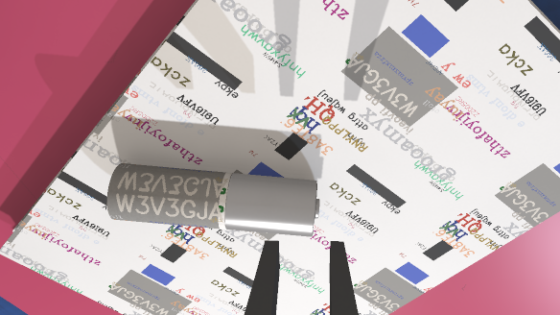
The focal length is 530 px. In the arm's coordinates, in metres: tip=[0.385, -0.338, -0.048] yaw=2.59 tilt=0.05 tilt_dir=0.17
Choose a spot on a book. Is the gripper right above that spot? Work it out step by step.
Book: at (346, 101)
Where the gripper would land: (307, 213)
Offset right in the image: about 0.011 m
Offset up in the image: about 0.032 m
Image right, in the arm's axes = (cos(yaw), sin(yaw)) = (cos(2.59), sin(2.59)) = (-0.852, 0.524)
Image up, in the arm's axes = (-sin(yaw), cos(yaw)) = (-0.524, -0.852)
Move = offset right * image right + offset up * image up = 0.011 * (-0.852, 0.524) + 0.032 * (-0.524, -0.852) = (-0.026, -0.021) m
Goal = tip + move = (0.385, -0.338) + (-0.026, -0.021) = (0.359, -0.359) m
Length of the move = sqrt((-0.026)^2 + (-0.021)^2) = 0.033 m
Lined up (within 0.02 m)? 0.033 >= 0.02, so no
